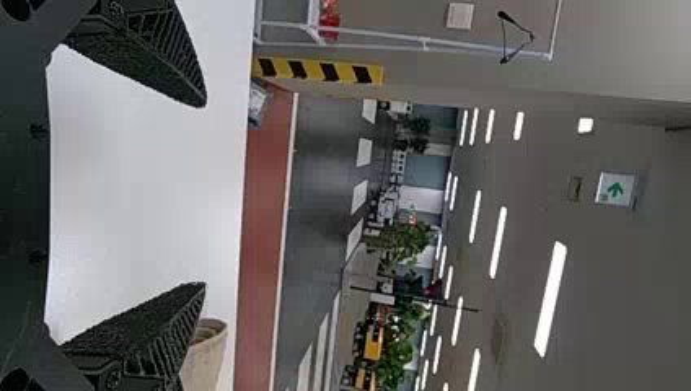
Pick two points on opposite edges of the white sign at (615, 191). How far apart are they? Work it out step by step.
Physical size ≈ 21.5 cm
Edge pixels: (613, 204), (618, 175)
Size in the image = √((618 − 613)² + (204 − 175)²) = 29 px
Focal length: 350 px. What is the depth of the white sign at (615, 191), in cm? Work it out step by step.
Depth = focal length × physical size / size in the image = 350 × 21.5 / 29 = 259.5 cm
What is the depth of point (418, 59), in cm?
187.6
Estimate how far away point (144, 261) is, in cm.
31.3
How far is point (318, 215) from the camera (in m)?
4.35
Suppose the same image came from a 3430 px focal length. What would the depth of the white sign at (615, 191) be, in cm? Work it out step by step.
Depth = focal length × physical size / size in the image = 3430 × 21.5 / 29 = 2542.9 cm
